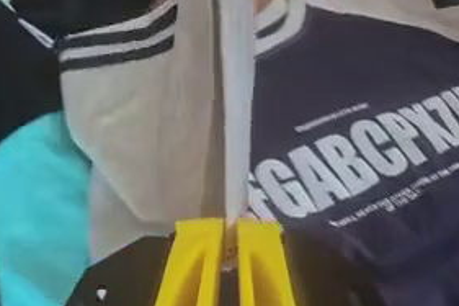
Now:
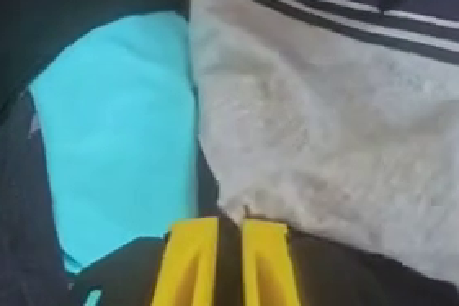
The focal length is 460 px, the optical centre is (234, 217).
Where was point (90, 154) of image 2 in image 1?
[21, 239]
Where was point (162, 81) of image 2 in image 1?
[74, 177]
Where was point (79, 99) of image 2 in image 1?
[11, 190]
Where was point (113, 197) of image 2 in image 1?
[38, 274]
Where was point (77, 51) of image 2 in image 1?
[8, 147]
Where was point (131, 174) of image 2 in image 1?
[51, 255]
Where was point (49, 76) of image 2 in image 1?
out of view
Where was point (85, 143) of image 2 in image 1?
[17, 229]
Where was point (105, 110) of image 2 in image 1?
[31, 202]
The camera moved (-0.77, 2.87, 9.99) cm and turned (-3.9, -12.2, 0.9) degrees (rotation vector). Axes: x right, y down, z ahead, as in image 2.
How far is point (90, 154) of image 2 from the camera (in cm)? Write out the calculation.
In image 1: (21, 239)
Lens distortion: too large to triangulate
Depth ≈ 23.7 cm
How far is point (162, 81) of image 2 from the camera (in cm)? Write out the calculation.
In image 1: (74, 177)
Lens distortion: too large to triangulate
Depth ≈ 28.4 cm
